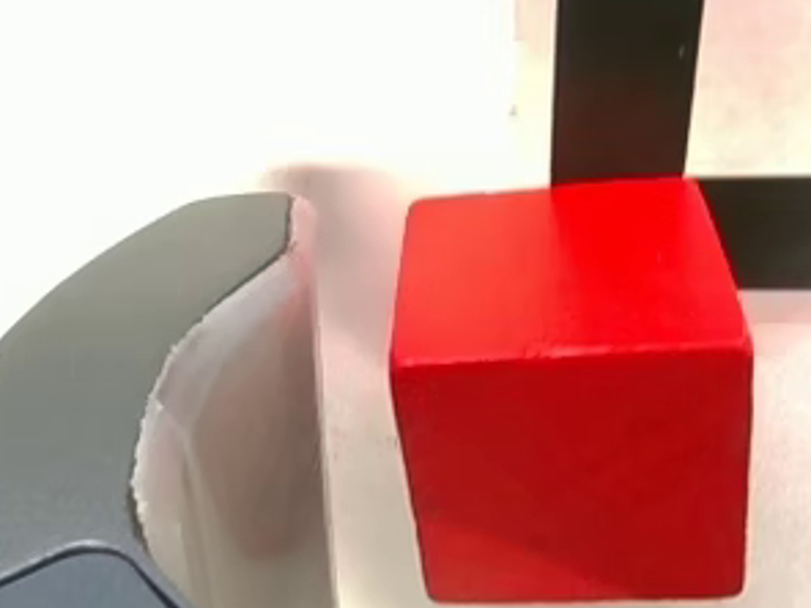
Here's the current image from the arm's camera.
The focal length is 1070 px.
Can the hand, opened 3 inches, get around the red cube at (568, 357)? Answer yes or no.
yes
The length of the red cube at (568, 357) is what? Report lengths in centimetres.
5.5 centimetres
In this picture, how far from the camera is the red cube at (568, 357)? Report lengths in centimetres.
11.8 centimetres
